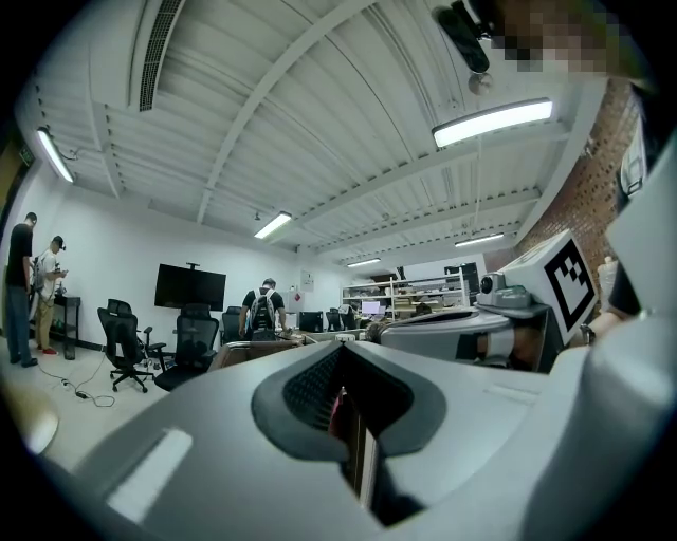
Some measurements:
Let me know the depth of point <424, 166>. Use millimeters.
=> 1985mm
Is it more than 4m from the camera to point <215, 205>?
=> no
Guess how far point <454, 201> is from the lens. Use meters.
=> 2.896m
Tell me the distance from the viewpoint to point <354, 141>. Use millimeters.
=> 1811mm
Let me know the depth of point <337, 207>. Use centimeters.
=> 286.6cm
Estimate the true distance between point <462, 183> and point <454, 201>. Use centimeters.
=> 56.0cm
